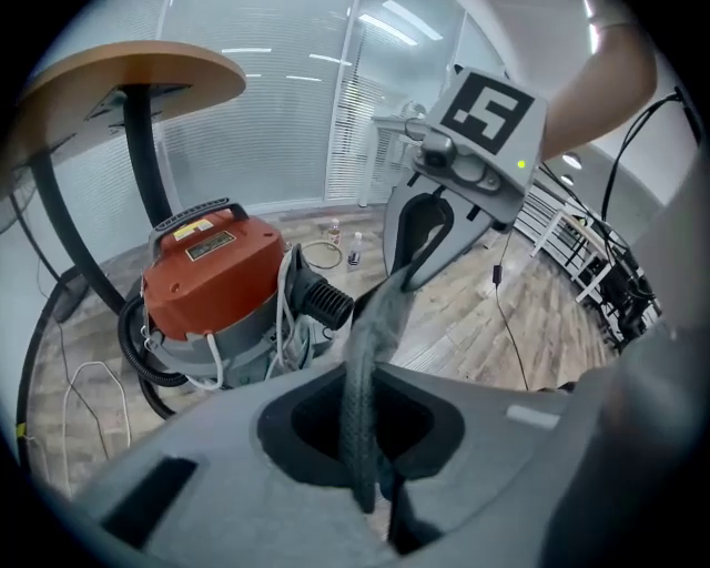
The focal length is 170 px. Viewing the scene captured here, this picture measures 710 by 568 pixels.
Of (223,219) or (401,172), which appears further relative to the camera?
(401,172)

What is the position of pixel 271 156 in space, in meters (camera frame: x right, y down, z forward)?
(-0.548, -0.805, 0.879)

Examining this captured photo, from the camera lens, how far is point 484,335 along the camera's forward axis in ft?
2.214

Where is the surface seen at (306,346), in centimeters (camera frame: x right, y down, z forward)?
(-12.9, 17.8, 42.0)

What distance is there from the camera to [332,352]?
21.44 inches

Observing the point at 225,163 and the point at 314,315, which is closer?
the point at 314,315

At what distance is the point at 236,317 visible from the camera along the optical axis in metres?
0.163

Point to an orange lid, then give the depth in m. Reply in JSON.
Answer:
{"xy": [211, 273], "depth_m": 0.132}

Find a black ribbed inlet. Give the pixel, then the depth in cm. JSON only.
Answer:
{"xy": [327, 302], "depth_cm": 19.8}

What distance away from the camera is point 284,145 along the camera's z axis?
86.9cm

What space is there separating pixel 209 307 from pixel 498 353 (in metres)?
1.008

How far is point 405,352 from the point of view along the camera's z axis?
1.889 ft

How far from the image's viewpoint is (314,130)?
88.0 cm

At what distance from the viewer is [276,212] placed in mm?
1148

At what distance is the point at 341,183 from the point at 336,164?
0.550 feet

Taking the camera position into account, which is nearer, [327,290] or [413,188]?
[413,188]

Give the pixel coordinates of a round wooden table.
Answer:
(133, 67)

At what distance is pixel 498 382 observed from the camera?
0.513 meters

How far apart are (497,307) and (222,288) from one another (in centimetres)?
122.7

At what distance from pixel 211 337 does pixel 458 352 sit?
781 mm
